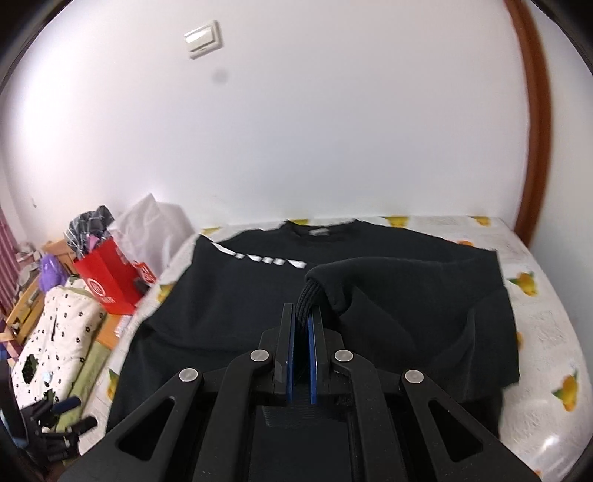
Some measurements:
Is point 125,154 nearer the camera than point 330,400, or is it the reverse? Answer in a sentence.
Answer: Between point 125,154 and point 330,400, the lens is nearest to point 330,400.
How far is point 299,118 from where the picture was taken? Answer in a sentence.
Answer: From the viewpoint of this photo, point 299,118 is 17.0 inches away.
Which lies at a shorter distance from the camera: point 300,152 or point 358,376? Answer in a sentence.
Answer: Between point 358,376 and point 300,152, the nearer to the camera turns out to be point 358,376.
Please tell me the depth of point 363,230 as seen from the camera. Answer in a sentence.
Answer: Measured from the camera, point 363,230 is 18.8 inches away.
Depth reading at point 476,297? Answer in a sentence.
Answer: Measured from the camera, point 476,297 is 9.3 inches away.
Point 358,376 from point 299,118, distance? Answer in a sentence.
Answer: A straight line from point 358,376 to point 299,118 would be 19.4 inches long.
